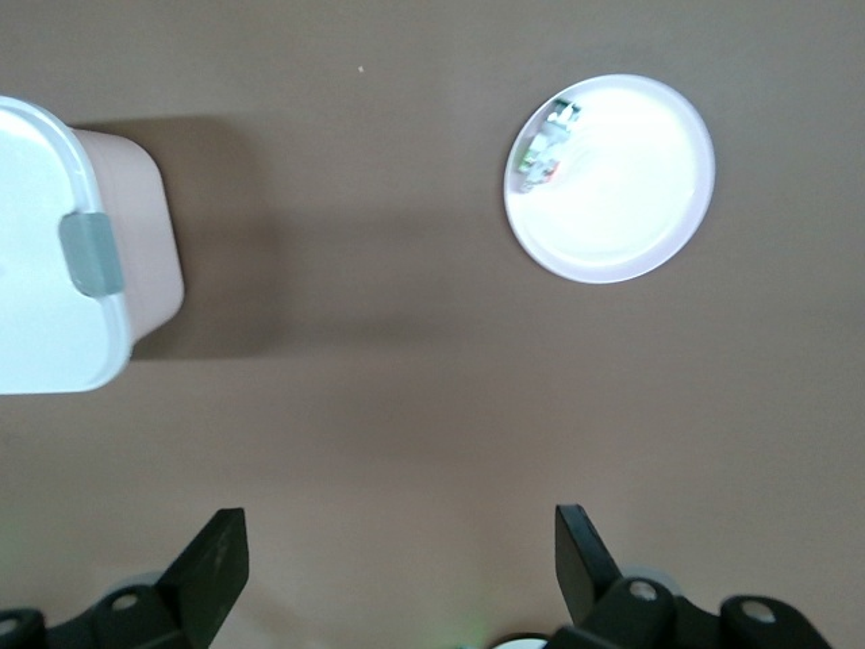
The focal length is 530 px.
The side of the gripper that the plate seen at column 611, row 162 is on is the right.
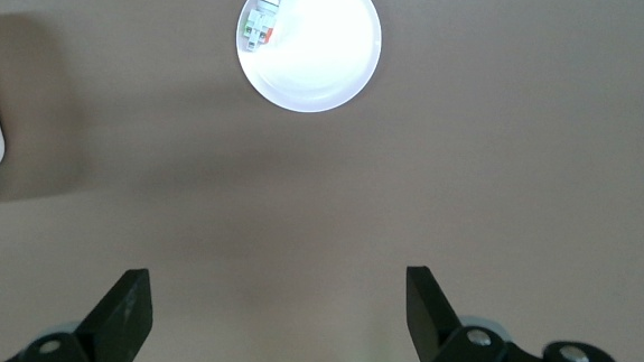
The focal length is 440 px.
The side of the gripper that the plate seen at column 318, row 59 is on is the right.
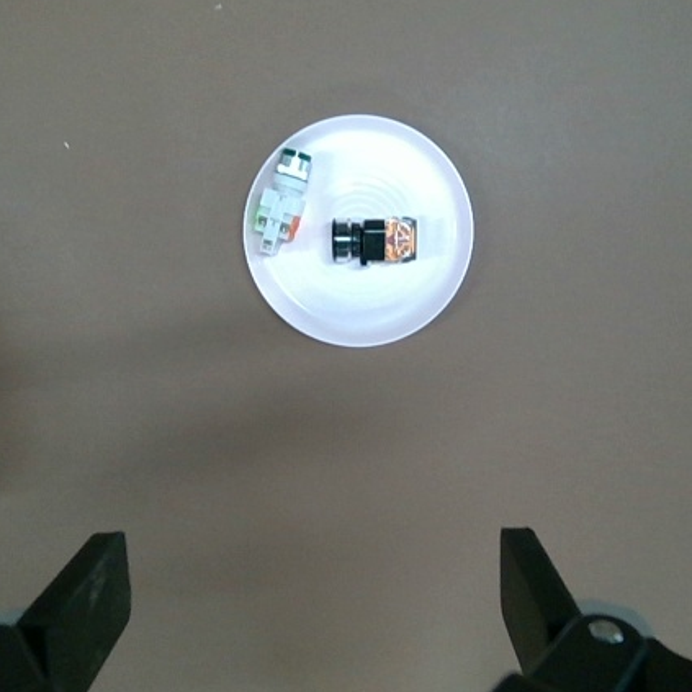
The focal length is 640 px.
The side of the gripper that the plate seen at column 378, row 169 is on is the right.
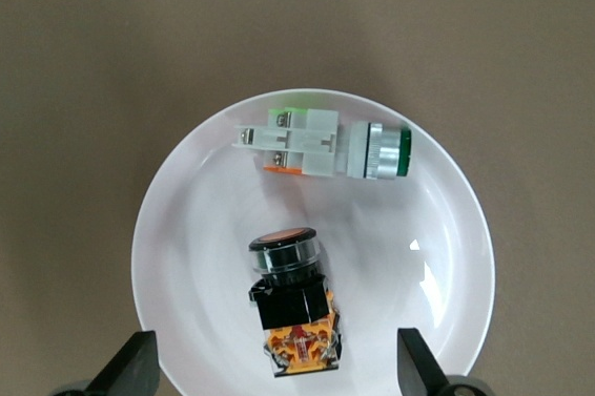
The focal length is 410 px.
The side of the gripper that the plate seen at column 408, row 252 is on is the right.
